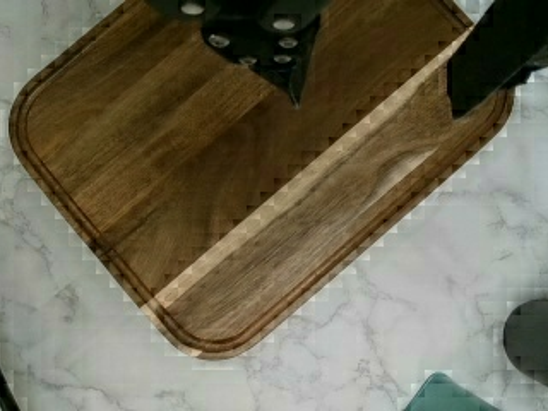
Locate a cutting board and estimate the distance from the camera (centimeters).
x=247, y=187, 46.6 cm
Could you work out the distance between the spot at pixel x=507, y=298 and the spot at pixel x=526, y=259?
A string stretched from the spot at pixel x=507, y=298 to the spot at pixel x=526, y=259 would measure 4.0 cm.
